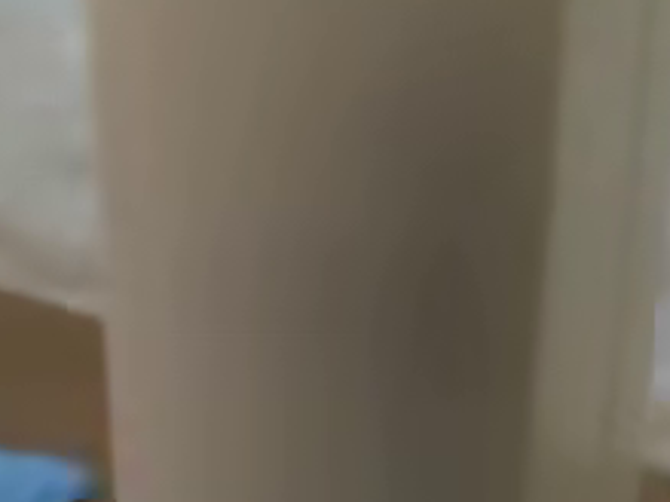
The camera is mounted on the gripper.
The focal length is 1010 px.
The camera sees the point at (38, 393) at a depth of 68.4 cm.
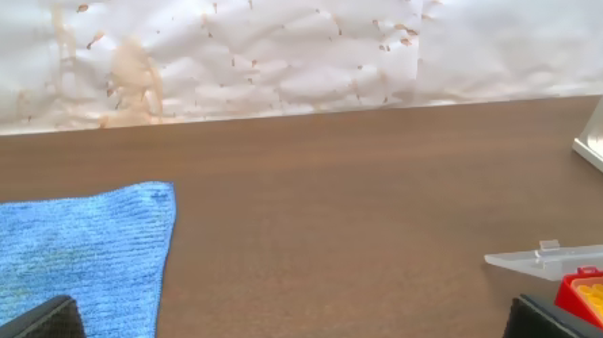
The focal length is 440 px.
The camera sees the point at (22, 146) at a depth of 54.5 cm.
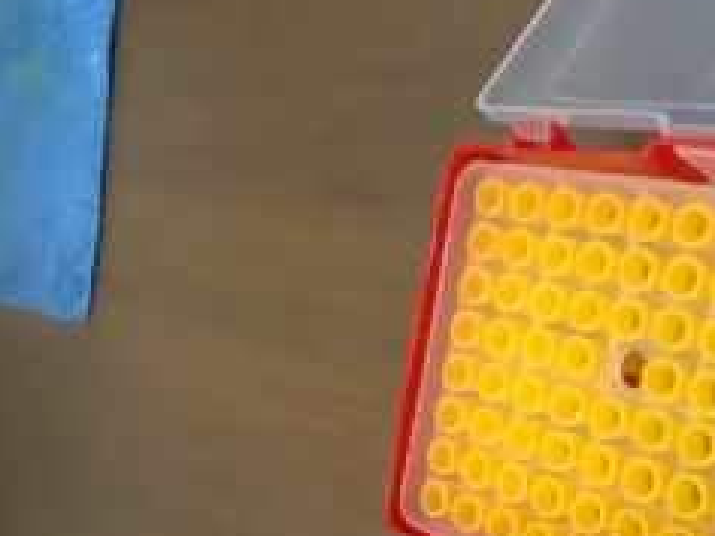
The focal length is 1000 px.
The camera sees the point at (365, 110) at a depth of 31.6 cm.
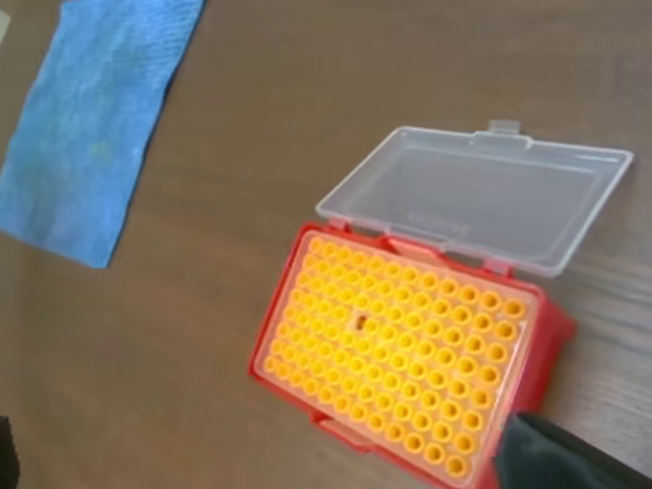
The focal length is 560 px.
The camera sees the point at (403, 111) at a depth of 34.8 cm.
